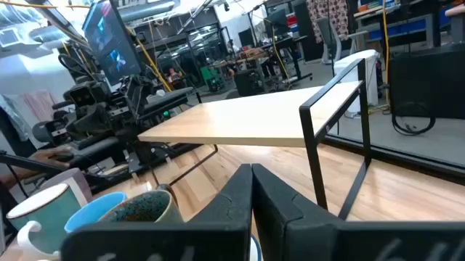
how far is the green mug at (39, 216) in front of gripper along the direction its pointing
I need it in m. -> Roughly 0.216 metres ahead of the tips.
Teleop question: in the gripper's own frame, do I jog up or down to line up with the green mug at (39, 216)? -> Move down.
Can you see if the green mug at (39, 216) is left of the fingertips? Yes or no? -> yes
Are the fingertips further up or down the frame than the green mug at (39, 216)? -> The fingertips are further up in the frame.
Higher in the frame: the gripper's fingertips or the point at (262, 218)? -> The gripper's fingertips are higher in the frame.
